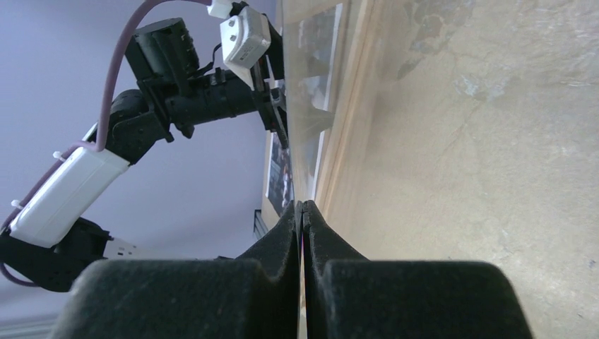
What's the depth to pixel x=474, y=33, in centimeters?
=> roughly 21.8cm
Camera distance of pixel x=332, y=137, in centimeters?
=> roughly 41.6cm
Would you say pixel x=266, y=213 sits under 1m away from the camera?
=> yes
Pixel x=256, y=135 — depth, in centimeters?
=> roughly 83.5cm
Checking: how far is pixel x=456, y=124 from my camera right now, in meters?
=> roughly 0.233m
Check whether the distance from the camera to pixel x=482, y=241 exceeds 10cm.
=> yes
